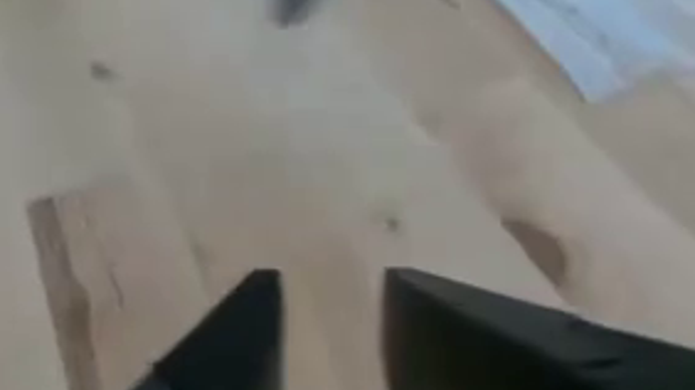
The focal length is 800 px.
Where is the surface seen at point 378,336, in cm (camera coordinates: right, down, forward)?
(0.7, 3.7, 21.6)

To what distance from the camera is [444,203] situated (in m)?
0.249

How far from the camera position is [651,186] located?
251 mm

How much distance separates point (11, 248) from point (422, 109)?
14.4 cm

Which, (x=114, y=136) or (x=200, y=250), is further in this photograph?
(x=114, y=136)

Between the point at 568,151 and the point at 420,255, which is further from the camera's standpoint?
the point at 568,151

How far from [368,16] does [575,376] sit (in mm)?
267

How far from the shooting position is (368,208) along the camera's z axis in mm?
248

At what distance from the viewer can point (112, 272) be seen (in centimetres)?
23.3

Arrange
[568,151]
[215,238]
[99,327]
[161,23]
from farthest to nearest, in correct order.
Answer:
1. [161,23]
2. [568,151]
3. [215,238]
4. [99,327]

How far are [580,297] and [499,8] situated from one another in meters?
0.138

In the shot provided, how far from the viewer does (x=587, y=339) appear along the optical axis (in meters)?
0.076

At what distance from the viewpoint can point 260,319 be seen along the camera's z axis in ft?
0.285

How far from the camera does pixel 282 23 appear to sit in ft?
1.037

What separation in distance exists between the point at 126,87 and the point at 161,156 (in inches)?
1.68

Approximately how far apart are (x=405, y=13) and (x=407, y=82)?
4.3 centimetres

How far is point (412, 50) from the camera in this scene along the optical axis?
302 millimetres

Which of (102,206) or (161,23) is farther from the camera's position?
(161,23)

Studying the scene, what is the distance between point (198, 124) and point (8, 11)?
0.403ft

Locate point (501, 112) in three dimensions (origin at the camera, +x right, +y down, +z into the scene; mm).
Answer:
(51, -28, 277)

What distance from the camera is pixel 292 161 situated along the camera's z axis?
0.263m

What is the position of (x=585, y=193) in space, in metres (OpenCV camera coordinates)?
(0.071, -0.001, 0.250)

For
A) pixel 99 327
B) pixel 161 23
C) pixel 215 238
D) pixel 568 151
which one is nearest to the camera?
pixel 99 327
